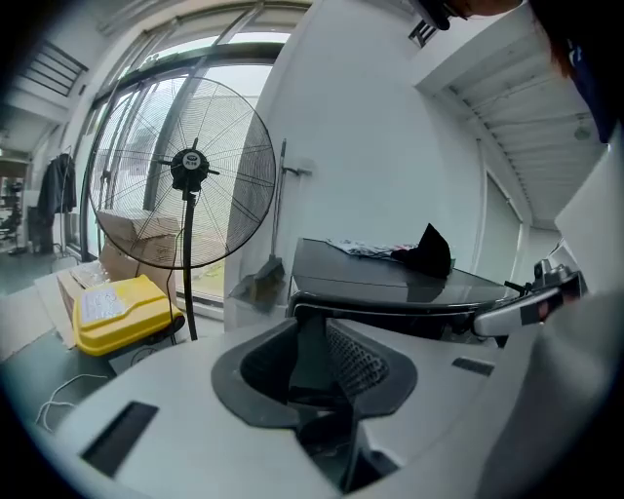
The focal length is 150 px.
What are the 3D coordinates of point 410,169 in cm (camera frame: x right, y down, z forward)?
(75.8, -58.8, 91.9)

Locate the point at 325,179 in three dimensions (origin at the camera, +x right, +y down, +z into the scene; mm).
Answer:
(84, -395, 827)

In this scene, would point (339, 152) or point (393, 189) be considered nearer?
point (339, 152)

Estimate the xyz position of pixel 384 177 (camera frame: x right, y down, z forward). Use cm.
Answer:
(50.1, -46.8, 89.2)

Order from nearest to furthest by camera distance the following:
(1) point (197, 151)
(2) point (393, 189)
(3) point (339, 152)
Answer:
(1) point (197, 151) < (3) point (339, 152) < (2) point (393, 189)

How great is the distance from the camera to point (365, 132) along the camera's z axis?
820 mm

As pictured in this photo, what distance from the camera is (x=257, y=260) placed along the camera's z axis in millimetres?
808

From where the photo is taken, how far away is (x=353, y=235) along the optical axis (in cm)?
90.5

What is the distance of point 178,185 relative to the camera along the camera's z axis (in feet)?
1.436

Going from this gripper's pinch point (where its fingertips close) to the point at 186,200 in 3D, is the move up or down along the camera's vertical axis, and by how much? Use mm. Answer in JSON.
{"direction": "up", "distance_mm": 248}

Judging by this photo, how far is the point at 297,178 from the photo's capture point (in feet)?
2.624

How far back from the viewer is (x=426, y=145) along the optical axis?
3.005 ft

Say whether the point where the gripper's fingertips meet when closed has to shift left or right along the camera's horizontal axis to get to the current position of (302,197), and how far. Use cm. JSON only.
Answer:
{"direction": "left", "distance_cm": 5.5}

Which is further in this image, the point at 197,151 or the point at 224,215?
the point at 224,215

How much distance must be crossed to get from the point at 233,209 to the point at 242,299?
18.84 inches

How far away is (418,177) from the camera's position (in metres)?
0.942

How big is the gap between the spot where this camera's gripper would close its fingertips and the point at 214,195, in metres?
0.768

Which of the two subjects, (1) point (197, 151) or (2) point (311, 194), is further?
(2) point (311, 194)

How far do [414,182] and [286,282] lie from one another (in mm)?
1166

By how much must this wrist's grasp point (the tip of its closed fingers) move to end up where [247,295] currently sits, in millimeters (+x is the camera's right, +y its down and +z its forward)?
(-319, 188, 559)

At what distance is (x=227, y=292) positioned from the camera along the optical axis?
0.808 m

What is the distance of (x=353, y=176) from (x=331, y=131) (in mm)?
329

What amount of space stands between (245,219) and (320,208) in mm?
428

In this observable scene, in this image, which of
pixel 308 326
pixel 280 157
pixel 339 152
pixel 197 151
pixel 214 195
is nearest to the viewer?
pixel 308 326

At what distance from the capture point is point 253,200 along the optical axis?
0.752 m

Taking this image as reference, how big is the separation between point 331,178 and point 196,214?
0.751 m

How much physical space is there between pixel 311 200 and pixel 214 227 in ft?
1.835
